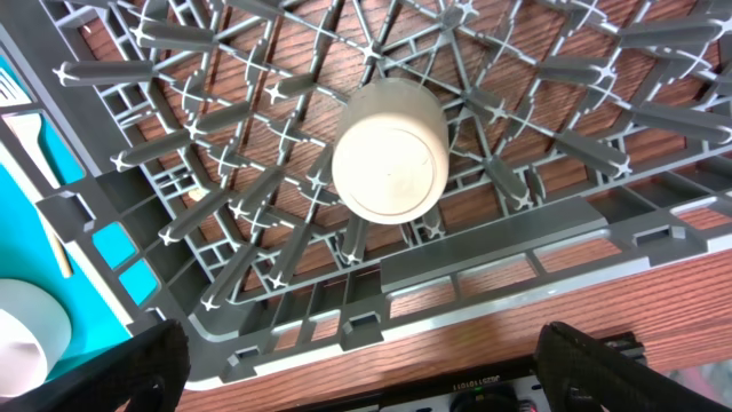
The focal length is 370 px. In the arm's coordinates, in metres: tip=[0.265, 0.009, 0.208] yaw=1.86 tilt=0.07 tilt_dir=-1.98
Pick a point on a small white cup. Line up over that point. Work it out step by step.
Small white cup: pixel (390, 156)
Going straight down, the gripper lands at: (373, 201)
Offset right in the image ≈ 0.008 m
Offset up in the image ≈ 0.023 m
Image right, in the arm's axes = (cos(yaw), sin(yaw)) = (cos(1.86), sin(1.86)) = (-0.285, 0.958)
Image up, in the arm's axes = (-sin(yaw), cos(yaw)) = (-0.958, -0.285)
Move = offset right × image right + offset up × image up = 0.008 × (-0.285, 0.958) + 0.023 × (-0.958, -0.285) = (-0.024, 0.001) m
Target = tip + move = (0.265, 0.009) + (-0.024, 0.001) = (0.241, 0.010) m
Length of the move = √((-0.024)² + 0.001²) = 0.024 m
Lined up to begin with (within 0.02 m)? 0.024 ≥ 0.02, so no
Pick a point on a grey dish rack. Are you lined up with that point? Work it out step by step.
Grey dish rack: pixel (278, 326)
Going straight down, the gripper lands at: (373, 201)
Offset right in the image ≈ -0.074 m
Offset up in the image ≈ -0.128 m
Image right, in the arm's axes = (cos(yaw), sin(yaw)) = (cos(1.86), sin(1.86)) = (-0.285, 0.958)
Image up, in the arm's axes = (-sin(yaw), cos(yaw)) = (-0.958, -0.285)
Move = offset right × image right + offset up × image up = -0.074 × (-0.285, 0.958) + (-0.128) × (-0.958, -0.285) = (0.144, -0.034) m
Target = tip + move = (0.265, 0.009) + (0.144, -0.034) = (0.409, -0.025) m
Length of the move = √(0.144² + (-0.034)²) = 0.148 m
Lined up (within 0.02 m)? 0.148 ≥ 0.02, so no
